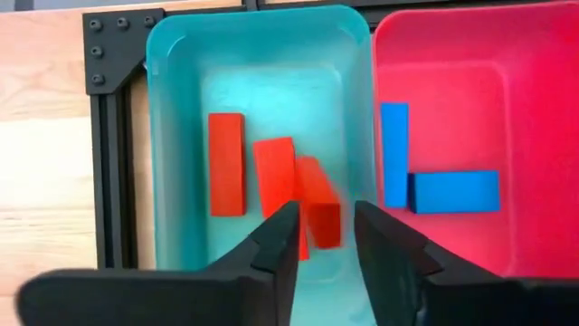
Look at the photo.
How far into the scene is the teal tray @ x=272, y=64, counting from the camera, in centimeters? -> Maybe 22.6 cm.
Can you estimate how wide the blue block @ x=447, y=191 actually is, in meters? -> Looks like 0.029 m.
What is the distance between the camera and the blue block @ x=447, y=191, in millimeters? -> The depth is 209 mm.
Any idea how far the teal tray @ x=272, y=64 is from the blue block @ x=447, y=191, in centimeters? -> I'd say 16.0 cm.
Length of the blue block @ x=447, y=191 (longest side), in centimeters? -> That's around 6.3 cm.
